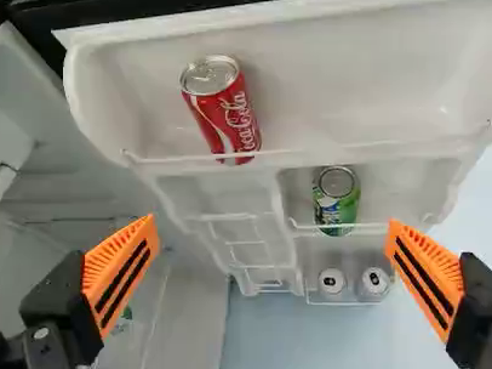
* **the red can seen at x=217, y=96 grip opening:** 5.0cm
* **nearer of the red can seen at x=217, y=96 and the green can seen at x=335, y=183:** The red can
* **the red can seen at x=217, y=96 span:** 9.2cm
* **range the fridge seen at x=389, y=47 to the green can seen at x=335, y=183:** 18.0cm
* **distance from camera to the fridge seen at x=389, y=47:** 26.2cm
